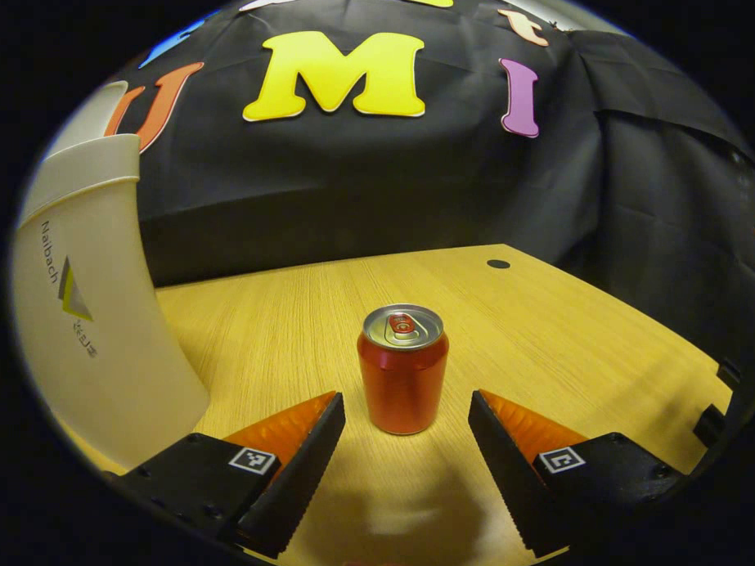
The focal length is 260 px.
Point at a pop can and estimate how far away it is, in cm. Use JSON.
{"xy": [402, 369], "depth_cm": 15.1}
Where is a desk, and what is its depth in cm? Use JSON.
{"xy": [585, 344], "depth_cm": 29.6}
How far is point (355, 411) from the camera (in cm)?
21.3
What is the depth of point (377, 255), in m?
0.580
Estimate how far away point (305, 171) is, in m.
0.406
